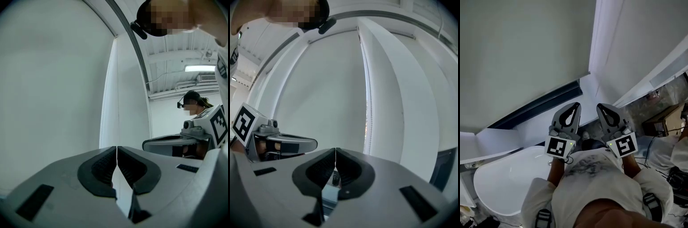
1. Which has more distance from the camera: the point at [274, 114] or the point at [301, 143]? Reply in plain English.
The point at [274, 114] is further.
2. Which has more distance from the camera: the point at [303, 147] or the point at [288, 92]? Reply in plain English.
The point at [288, 92] is further.
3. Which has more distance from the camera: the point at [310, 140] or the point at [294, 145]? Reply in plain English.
The point at [310, 140] is further.
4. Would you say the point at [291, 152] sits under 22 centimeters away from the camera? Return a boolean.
True
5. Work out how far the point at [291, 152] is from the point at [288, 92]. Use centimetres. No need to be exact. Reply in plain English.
Just about 57 centimeters.
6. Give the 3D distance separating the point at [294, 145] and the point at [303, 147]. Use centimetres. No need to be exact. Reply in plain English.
Close to 2 centimeters.
